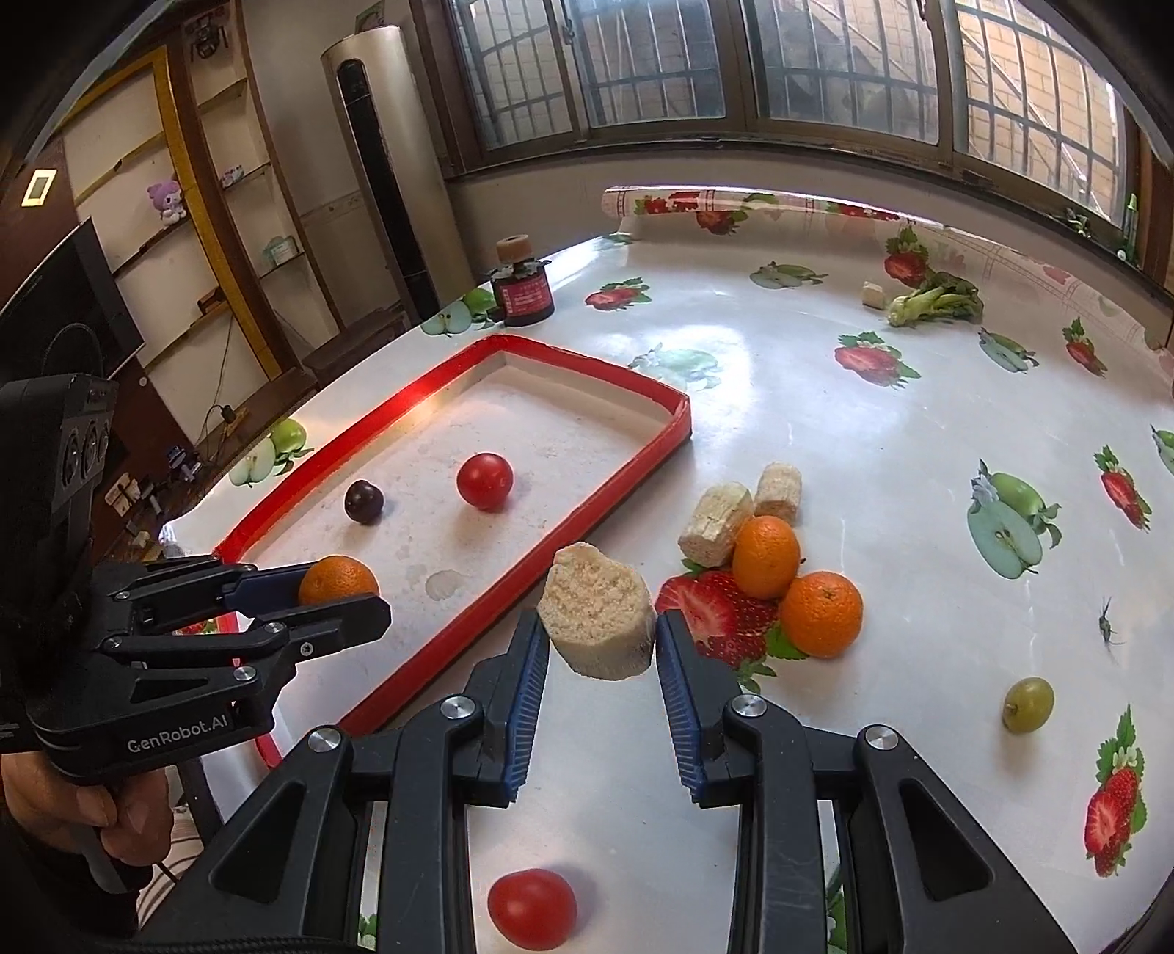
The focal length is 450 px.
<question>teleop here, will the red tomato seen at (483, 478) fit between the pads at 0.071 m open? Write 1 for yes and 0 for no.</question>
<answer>1</answer>
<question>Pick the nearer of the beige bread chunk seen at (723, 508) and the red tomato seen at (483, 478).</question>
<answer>The beige bread chunk.</answer>
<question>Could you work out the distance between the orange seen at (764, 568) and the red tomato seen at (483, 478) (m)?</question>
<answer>0.153 m.</answer>
